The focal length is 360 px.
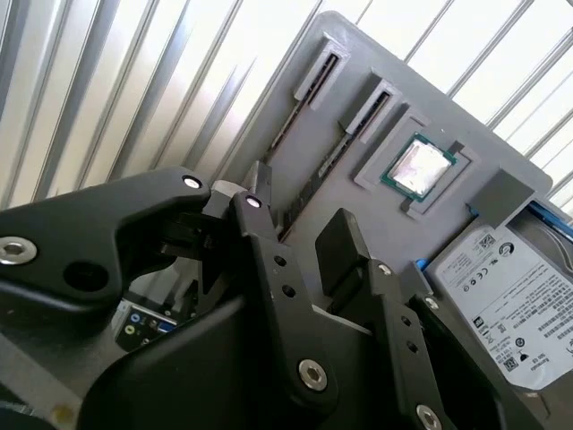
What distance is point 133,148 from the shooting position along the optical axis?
0.24m

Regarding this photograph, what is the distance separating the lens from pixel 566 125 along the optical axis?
0.790 ft

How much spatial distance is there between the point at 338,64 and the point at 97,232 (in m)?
0.16

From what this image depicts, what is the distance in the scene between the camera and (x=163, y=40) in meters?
0.21

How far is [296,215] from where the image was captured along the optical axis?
238 millimetres

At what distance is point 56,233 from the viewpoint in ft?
0.21

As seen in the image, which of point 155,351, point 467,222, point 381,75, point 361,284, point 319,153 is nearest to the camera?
point 155,351

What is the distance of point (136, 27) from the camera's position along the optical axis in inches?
8.09

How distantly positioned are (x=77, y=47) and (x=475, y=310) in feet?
0.97

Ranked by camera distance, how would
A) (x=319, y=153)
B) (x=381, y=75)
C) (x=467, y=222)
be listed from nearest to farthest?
(x=381, y=75) < (x=319, y=153) < (x=467, y=222)

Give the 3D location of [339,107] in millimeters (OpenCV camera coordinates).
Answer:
(34, -68, 223)

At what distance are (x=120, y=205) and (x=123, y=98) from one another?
173 mm

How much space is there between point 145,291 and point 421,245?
229mm

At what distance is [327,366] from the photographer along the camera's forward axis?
2.59 inches

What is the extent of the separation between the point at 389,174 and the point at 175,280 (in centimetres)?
19.0

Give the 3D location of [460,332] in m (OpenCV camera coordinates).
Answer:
(0.052, 0.035, 0.105)

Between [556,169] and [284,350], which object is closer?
[284,350]

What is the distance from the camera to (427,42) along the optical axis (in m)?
0.21

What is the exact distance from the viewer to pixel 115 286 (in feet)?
0.21

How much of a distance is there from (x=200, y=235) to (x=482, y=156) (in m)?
0.21

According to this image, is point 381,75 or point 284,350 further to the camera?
point 381,75

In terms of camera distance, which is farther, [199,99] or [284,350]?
[199,99]

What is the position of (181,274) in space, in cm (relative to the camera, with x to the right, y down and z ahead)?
(-8.5, 4.9, 28.8)
